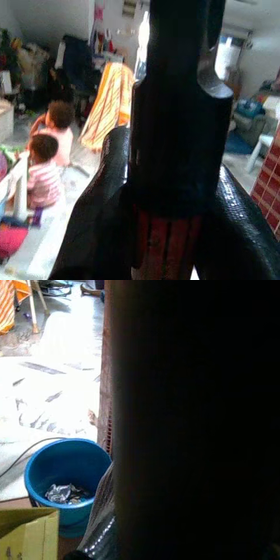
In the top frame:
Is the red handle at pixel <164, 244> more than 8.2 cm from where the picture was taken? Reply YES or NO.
NO

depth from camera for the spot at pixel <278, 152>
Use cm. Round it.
73

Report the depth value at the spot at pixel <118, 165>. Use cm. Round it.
7

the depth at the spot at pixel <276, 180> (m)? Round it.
0.71

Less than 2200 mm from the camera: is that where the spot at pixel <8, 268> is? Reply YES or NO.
YES

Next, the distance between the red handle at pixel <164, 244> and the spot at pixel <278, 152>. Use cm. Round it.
79

